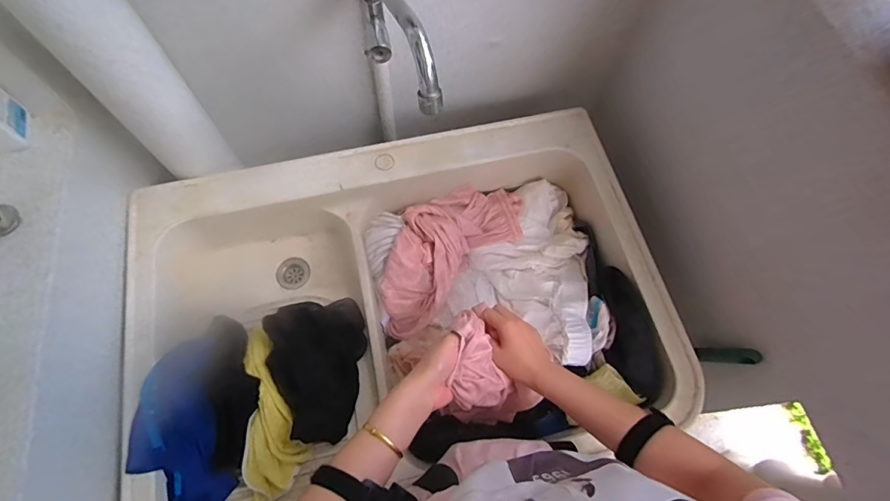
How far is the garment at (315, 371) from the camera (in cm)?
71.1
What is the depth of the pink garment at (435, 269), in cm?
84.2
